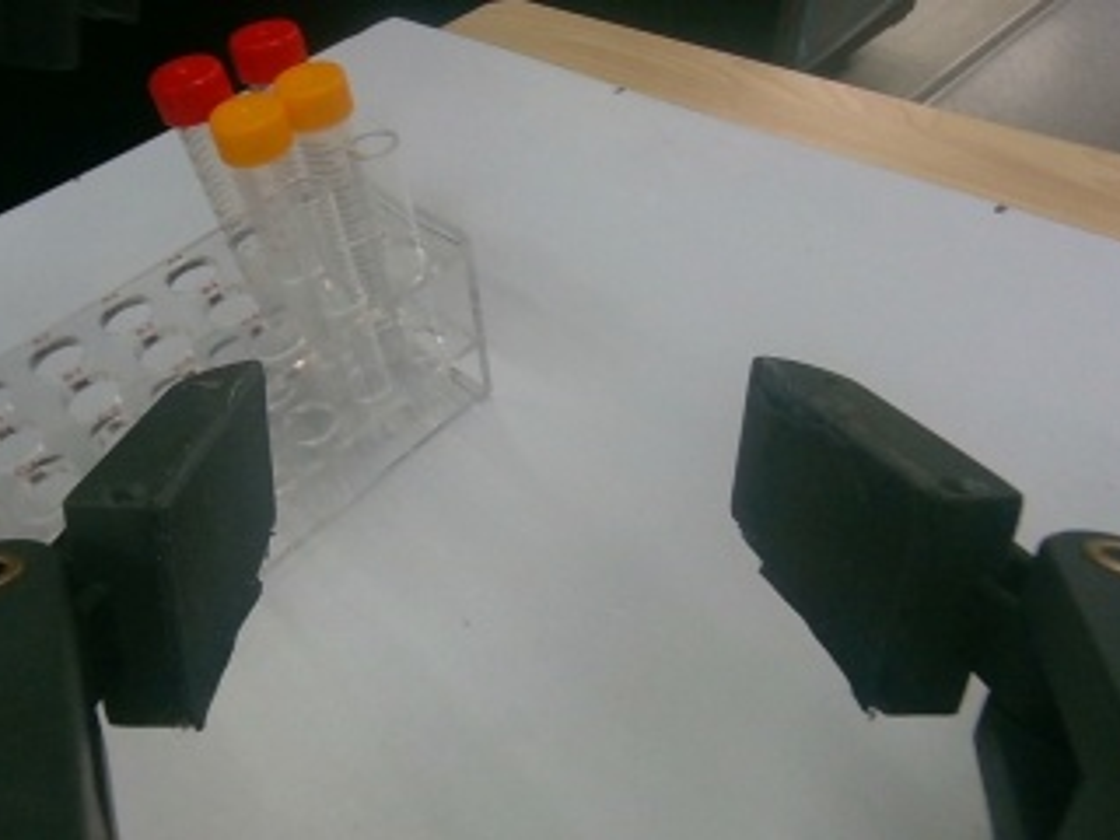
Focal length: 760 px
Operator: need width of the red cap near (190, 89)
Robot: 2.1 centimetres
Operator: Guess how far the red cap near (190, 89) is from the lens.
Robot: 20.6 centimetres
